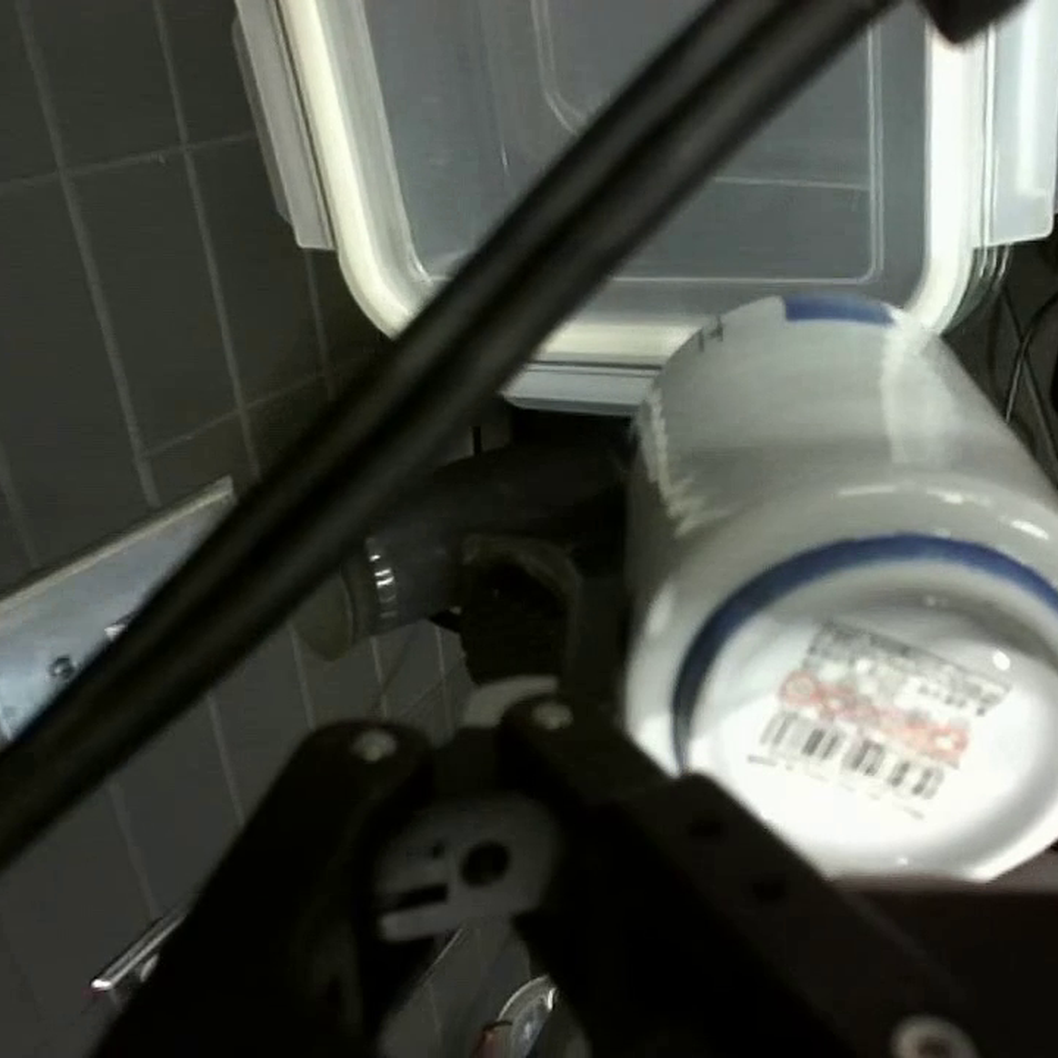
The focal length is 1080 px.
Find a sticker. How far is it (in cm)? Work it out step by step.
Position in the image: (880, 703)
Endpoints: (781, 686), (965, 747)
Span in the image = sqrt((965 - 781)^2 + (747 - 686)^2) = 194 px
Real span: about 2.7 cm
Depth = focal length * real span / span in the image = 1080 * 2.7 / 194 = 15.0 cm
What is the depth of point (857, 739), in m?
0.144
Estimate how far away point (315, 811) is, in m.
0.101
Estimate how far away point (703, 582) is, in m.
0.137
